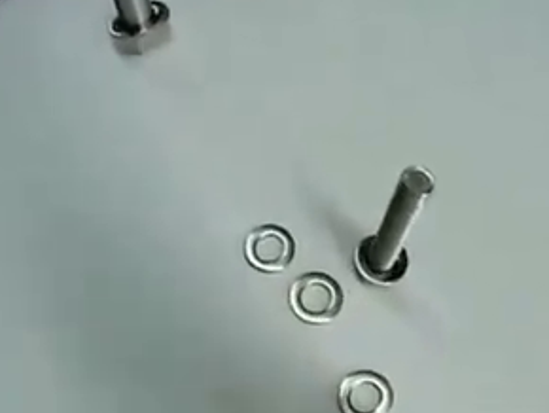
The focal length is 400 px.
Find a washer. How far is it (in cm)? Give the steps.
Location: (264, 233)
Endpoints: (245, 248), (294, 248)
Size in pixels = 294 - 245 = 49 px
True size ≈ 1.9 cm
Depth = focal length * true size / size in pixels = 400 * 1.9 / 49 = 15.5 cm
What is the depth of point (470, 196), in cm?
16.5
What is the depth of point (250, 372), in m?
0.135
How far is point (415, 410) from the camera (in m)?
0.134
